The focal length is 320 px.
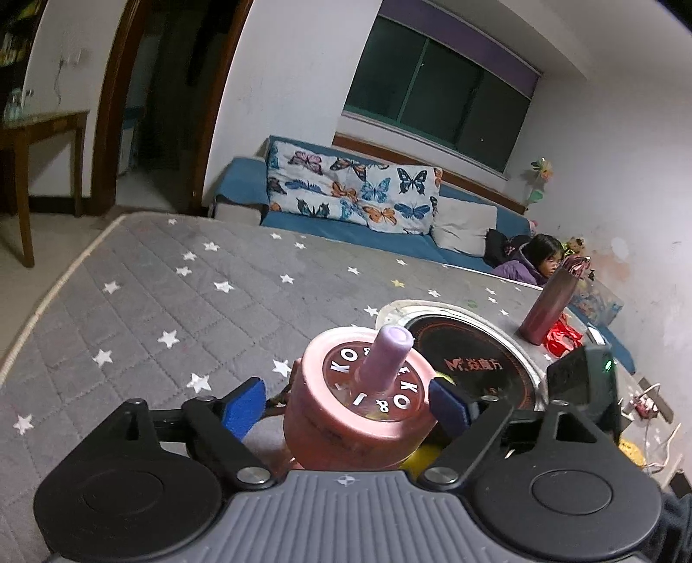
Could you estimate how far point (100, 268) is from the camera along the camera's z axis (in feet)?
1.20

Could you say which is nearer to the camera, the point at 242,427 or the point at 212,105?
the point at 242,427

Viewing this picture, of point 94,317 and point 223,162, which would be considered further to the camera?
point 223,162

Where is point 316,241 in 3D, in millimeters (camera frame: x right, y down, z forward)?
(-67, -133, 664)

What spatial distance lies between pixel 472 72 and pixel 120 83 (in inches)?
121.06

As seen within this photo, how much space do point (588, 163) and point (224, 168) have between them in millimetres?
2980

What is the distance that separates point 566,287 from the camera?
0.54m

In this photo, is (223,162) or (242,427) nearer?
(242,427)

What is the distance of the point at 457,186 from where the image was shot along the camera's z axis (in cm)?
260.1

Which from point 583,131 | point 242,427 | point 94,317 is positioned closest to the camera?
point 242,427

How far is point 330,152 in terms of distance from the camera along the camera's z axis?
1.95 m

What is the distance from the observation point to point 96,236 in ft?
5.34

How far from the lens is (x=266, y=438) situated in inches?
10.15

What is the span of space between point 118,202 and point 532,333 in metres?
2.95

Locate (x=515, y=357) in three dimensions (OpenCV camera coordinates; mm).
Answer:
(310, 96, 537)

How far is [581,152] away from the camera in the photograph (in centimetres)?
209.6

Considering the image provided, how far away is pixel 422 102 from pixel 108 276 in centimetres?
303.9

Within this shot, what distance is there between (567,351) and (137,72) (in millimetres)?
4403

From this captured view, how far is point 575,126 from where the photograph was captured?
2113mm

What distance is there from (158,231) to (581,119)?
3348 millimetres

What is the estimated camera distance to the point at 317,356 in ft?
0.54

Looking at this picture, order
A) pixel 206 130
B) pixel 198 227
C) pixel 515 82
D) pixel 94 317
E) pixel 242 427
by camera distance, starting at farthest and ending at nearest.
pixel 515 82 > pixel 206 130 > pixel 198 227 > pixel 94 317 > pixel 242 427

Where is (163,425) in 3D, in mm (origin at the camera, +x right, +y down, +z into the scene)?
(-59, 38, 85)
